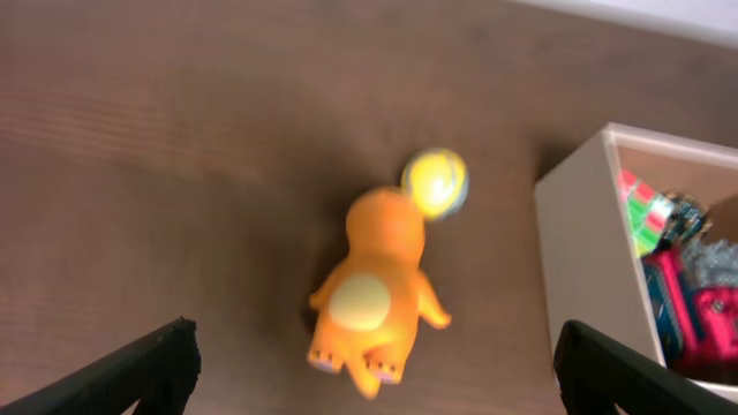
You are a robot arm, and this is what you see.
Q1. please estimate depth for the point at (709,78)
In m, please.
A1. 0.525 m or so.

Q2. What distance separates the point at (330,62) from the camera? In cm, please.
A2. The camera is 41.0 cm from the point at (330,62).

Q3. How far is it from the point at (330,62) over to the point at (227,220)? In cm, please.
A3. I get 20.9 cm.

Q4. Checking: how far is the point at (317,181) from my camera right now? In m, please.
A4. That's 0.344 m.

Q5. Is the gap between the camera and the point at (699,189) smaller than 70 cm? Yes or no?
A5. Yes.

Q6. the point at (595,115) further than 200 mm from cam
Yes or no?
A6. Yes.

